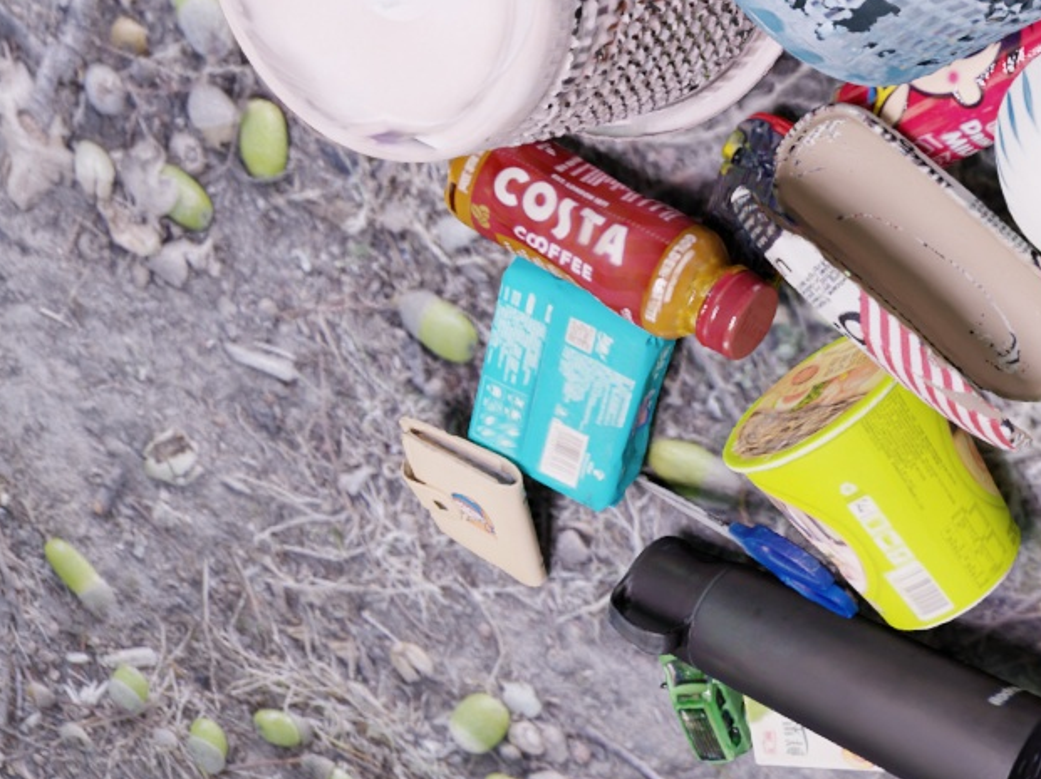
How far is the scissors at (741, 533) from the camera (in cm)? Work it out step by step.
Edge pixels: (642, 475), (852, 617)
Physical size across the view ≈ 13.3 cm
Size in the image = sqrt((852 - 642)^2 + (617 - 475)^2) = 254 px
Focal length ≈ 1540 px
Depth = focal length * physical size / size in the image = 1540 * 13.3 / 254 = 80.6 cm
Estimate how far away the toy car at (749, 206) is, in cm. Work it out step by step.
Edge pixels: (768, 112), (759, 274)
Physical size across the view ≈ 7.8 cm
Size in the image = sqrt((768 - 759)^2 + (274 - 112)^2) = 162 px
Depth = focal length * physical size / size in the image = 1540 * 7.8 / 162 = 74.1 cm
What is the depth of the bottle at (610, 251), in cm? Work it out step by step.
Edge pixels: (458, 158), (766, 335)
Physical size across the view ≈ 17.1 cm
Size in the image = sqrt((766 - 458)^2 + (335 - 158)^2) = 355 px
Depth = focal length * physical size / size in the image = 1540 * 17.1 / 355 = 74.2 cm
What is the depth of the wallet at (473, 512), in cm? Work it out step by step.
Edge pixels: (402, 419), (542, 584)
Physical size across the view ≈ 12.3 cm
Size in the image = sqrt((542 - 402)^2 + (584 - 419)^2) = 216 px
Depth = focal length * physical size / size in the image = 1540 * 12.3 / 216 = 87.7 cm
